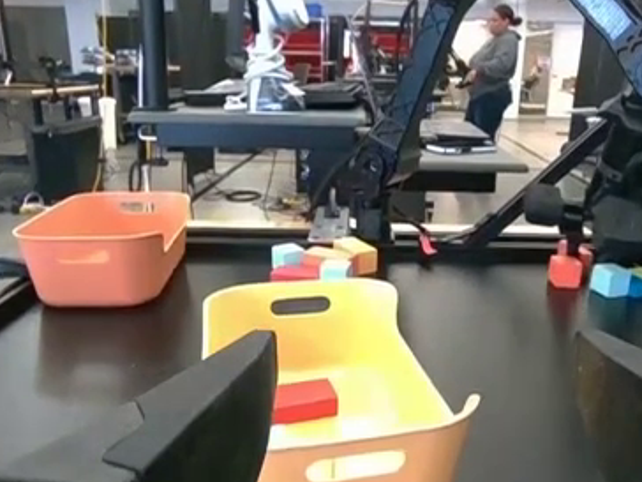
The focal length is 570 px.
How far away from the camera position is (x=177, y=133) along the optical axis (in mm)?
1152

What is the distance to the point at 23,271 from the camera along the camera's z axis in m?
0.65

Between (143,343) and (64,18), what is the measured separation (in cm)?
465.4

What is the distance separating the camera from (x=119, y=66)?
164.43 inches

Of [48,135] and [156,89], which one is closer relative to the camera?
[156,89]

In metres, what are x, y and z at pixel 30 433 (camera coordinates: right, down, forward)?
(-0.199, 0.133, 0.409)

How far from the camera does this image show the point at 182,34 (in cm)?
265.5

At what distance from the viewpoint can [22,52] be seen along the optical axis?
14.331ft

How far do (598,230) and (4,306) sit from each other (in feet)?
2.03

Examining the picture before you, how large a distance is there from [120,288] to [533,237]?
55.8cm

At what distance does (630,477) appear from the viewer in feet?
0.27

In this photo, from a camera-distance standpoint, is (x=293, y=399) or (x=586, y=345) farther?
(x=293, y=399)

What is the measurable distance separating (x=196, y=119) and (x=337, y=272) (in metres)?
0.61

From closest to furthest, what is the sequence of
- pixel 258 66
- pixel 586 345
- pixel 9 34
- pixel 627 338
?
1. pixel 586 345
2. pixel 627 338
3. pixel 258 66
4. pixel 9 34

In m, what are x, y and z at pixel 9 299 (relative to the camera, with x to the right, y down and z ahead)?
(-0.311, 0.059, 0.602)

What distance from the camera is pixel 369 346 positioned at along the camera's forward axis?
45.8 centimetres

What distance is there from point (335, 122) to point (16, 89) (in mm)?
3624

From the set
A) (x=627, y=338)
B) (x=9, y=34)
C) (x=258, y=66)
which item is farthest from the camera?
(x=9, y=34)

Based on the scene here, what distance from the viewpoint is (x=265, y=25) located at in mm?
1101

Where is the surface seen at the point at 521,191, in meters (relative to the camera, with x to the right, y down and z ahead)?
(0.272, -0.067, 0.754)

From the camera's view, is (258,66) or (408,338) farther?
(258,66)

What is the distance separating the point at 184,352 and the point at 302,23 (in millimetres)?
805

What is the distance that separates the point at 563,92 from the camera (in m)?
4.09
